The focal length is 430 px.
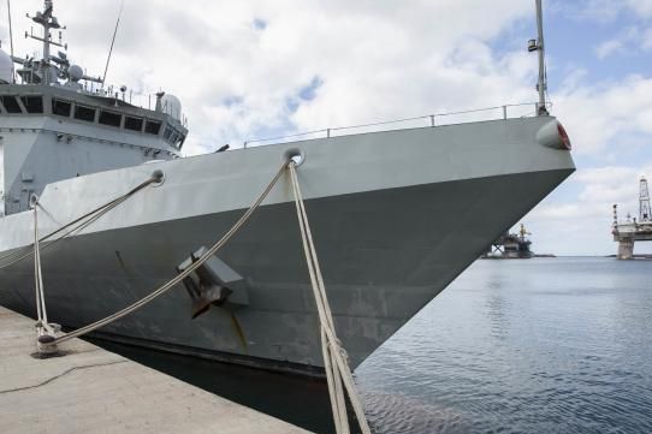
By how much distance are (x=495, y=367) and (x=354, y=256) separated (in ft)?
19.4

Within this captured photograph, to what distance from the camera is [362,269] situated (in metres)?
5.49

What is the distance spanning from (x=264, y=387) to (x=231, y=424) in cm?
375

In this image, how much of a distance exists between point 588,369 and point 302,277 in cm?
753

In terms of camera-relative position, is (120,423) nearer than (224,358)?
Yes

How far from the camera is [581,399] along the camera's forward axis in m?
7.62

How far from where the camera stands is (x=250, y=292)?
585 centimetres

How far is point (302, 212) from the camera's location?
425 cm

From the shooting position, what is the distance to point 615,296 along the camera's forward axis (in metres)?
26.3

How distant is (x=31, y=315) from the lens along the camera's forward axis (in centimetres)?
959

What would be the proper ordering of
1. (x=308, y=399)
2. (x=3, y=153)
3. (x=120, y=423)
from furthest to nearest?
(x=3, y=153) → (x=308, y=399) → (x=120, y=423)

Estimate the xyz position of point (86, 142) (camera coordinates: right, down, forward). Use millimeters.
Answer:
(-5992, -1849, 10027)

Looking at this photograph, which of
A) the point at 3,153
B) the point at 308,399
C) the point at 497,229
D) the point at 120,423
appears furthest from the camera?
the point at 3,153

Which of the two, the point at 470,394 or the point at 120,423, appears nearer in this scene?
the point at 120,423

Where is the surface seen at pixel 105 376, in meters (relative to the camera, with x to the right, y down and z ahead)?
(-2.06, 1.50, 3.68)

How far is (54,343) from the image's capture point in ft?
14.8

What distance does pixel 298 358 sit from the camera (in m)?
6.09

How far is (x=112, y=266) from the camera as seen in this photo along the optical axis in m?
6.64

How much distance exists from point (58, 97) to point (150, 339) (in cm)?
653

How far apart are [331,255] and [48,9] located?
13.7m

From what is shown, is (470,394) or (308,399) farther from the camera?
(470,394)

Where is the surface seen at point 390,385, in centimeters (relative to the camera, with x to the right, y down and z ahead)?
(114, 313, 799)

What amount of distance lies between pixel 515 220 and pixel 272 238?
2.80m
